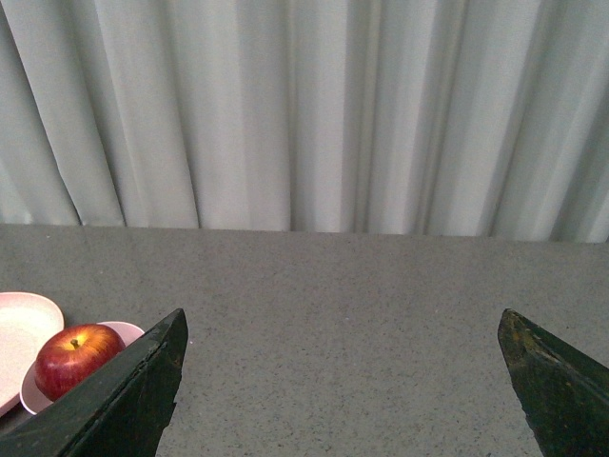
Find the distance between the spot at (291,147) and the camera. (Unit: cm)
65.7

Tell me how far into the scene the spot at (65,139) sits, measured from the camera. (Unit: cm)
61.6

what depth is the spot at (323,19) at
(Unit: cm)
53.8

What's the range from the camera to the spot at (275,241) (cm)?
68.5

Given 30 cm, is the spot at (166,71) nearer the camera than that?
no

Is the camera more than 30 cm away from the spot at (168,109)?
yes

